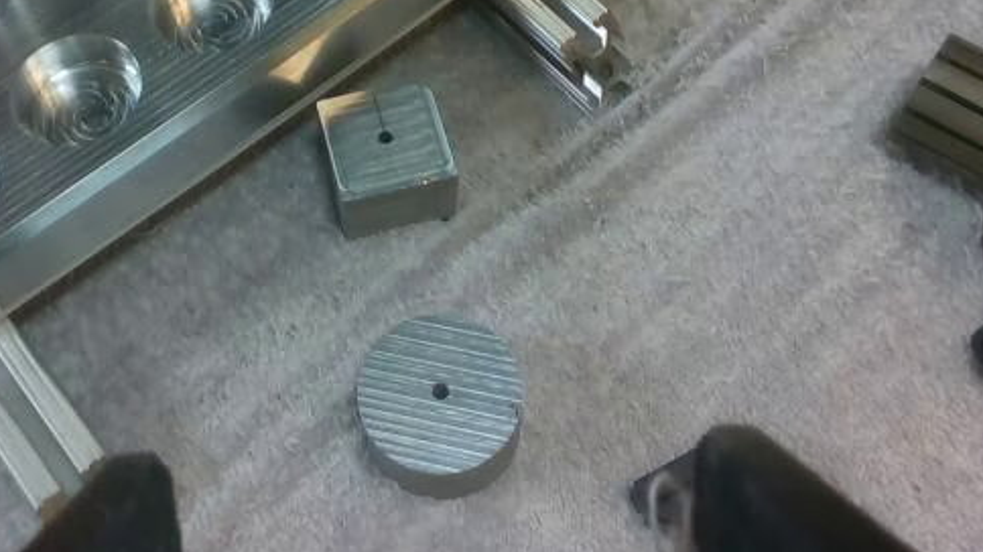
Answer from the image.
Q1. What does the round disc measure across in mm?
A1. 48 millimetres.

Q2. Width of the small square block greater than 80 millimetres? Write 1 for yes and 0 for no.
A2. 0

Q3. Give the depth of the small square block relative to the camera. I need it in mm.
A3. 402 millimetres.

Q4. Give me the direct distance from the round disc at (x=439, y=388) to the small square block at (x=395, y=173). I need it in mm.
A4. 73 millimetres.

